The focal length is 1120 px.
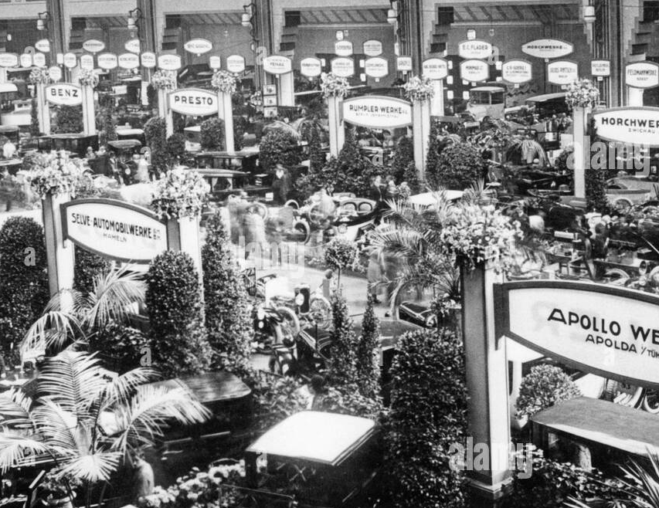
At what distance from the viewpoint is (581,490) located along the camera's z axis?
772 centimetres

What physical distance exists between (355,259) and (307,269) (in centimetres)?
105

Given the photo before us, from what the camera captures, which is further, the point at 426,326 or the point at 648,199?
the point at 648,199

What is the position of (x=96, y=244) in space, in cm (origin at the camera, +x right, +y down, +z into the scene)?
(-231, -10, 1108)

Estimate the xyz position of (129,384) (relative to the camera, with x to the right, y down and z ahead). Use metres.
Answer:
(-1.71, 1.12, 9.53)

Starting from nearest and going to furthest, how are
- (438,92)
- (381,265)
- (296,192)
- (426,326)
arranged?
(426,326) < (381,265) < (296,192) < (438,92)

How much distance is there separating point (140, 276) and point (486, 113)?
14.0 metres

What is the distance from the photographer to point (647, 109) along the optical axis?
13.4 metres

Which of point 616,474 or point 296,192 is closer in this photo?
point 616,474

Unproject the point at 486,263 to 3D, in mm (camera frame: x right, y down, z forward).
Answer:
(1052, 67, 7641)

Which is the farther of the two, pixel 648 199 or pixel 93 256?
pixel 648 199

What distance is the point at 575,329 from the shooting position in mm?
7495

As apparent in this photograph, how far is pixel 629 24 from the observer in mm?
18426

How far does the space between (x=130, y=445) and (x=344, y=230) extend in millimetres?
5884

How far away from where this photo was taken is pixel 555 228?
45.7 ft

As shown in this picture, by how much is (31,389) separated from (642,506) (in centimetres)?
532

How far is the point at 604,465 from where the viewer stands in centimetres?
777

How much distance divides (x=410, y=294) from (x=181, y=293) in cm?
268

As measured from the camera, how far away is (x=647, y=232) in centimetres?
1303

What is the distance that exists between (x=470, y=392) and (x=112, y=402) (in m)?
3.04

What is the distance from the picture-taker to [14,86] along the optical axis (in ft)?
73.2

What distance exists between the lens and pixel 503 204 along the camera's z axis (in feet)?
47.6

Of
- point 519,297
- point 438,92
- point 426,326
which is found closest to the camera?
point 519,297
